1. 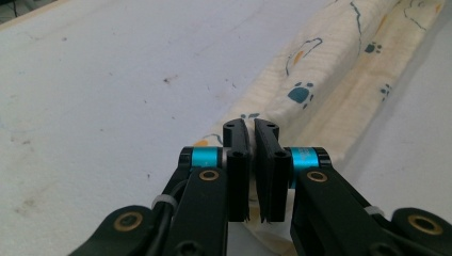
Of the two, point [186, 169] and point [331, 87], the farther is point [331, 87].
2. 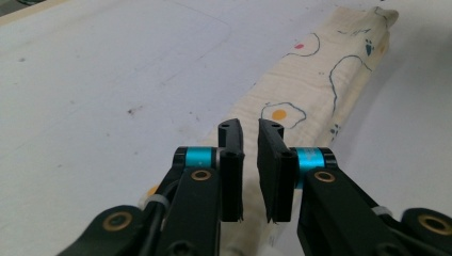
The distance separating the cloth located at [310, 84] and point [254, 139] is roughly eight centimetres.
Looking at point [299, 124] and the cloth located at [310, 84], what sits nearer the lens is point [299, 124].
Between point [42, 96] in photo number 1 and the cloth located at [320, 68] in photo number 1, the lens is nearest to the cloth located at [320, 68] in photo number 1.
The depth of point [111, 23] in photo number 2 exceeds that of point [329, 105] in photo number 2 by eleven centimetres.
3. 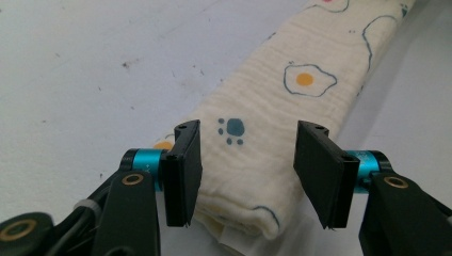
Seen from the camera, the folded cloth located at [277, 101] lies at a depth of thirteen centimetres.
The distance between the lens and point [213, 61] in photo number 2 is twenty-five centimetres.
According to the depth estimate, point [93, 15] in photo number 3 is twenty-one centimetres from the camera.
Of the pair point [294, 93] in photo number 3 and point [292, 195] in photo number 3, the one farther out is point [294, 93] in photo number 3.
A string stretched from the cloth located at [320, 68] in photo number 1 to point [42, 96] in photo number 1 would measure twenty-three centimetres.
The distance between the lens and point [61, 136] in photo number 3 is fourteen centimetres.
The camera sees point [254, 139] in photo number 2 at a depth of seventeen centimetres.
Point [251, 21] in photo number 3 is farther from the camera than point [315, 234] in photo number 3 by eleven centimetres.
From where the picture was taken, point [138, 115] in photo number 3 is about fifteen centimetres away.
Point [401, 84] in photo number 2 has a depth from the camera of twenty-three centimetres.
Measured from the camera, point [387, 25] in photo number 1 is twenty centimetres away.
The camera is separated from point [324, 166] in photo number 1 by eight centimetres.
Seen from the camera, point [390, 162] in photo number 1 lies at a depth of fourteen centimetres.
